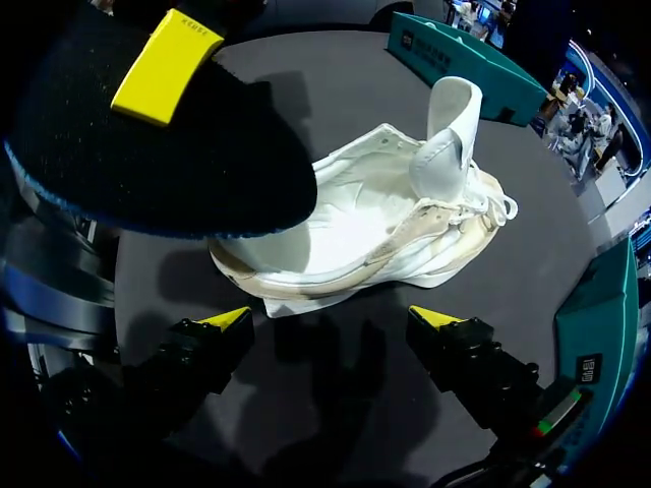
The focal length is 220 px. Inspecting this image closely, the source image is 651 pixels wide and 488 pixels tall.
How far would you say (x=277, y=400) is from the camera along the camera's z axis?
0.15 metres

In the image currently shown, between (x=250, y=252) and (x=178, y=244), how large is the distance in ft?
0.58

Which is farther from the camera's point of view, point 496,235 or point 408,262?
point 496,235

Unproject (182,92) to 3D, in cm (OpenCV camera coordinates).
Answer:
(-4.4, -4.2, 4.2)

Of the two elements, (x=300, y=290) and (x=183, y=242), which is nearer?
(x=300, y=290)

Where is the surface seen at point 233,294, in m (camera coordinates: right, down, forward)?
(-0.095, 0.059, 0.192)

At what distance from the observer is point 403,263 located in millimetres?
128

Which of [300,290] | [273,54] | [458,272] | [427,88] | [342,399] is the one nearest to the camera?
[300,290]

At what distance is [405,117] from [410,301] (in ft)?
0.93

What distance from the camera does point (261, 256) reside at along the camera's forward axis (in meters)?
0.11

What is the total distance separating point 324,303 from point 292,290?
0.08m

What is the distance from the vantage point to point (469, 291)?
194mm

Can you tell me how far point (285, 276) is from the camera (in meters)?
0.11

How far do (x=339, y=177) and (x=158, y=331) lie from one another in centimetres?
25.2

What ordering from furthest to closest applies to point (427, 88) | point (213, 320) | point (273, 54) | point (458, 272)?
point (273, 54), point (427, 88), point (458, 272), point (213, 320)

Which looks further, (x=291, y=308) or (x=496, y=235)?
(x=496, y=235)

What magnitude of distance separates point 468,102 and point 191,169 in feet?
0.38

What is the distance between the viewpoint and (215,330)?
70 millimetres

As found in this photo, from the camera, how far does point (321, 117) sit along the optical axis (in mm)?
293

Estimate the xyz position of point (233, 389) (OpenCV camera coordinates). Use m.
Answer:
(-0.093, 0.151, 0.152)

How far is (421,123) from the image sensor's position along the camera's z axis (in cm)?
29.8

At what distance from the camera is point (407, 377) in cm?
16.1

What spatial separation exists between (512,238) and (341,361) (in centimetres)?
26.9
